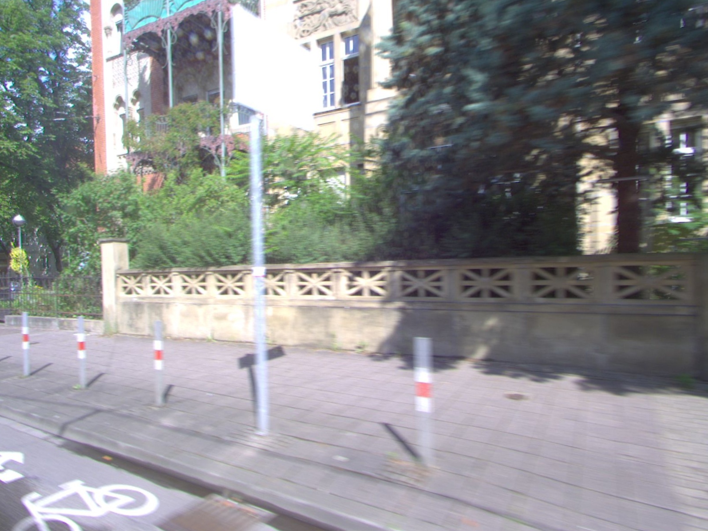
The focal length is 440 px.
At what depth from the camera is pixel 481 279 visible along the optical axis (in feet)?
20.1

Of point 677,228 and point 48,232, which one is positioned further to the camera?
point 48,232

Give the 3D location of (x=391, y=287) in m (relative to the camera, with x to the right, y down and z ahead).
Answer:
(0.57, 0.33, 6.68)

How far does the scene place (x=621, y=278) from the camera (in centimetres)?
613

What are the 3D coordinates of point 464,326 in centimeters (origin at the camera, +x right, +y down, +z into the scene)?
(154, 83, 616)

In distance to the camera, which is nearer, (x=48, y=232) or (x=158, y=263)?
(x=158, y=263)

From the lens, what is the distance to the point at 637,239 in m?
6.10

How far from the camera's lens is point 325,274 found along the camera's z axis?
23.6ft

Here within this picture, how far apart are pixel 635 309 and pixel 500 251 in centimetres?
179

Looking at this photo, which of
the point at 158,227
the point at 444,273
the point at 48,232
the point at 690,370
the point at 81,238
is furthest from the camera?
the point at 48,232

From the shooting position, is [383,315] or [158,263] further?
[158,263]

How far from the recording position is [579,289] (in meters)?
5.81

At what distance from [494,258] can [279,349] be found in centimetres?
368

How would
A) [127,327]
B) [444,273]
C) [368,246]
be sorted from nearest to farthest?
[444,273] → [368,246] → [127,327]

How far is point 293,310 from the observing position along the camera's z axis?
7411 millimetres

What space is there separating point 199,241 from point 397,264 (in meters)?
4.10

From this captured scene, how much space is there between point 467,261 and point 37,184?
2192cm

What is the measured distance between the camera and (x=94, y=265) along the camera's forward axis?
33.5 ft

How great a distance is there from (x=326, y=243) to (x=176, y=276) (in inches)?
128

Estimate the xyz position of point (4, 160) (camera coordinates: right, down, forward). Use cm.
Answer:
(-1507, -433, 1832)

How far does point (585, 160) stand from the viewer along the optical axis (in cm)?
697

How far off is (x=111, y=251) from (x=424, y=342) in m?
7.24

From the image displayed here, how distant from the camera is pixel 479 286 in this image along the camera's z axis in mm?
6153
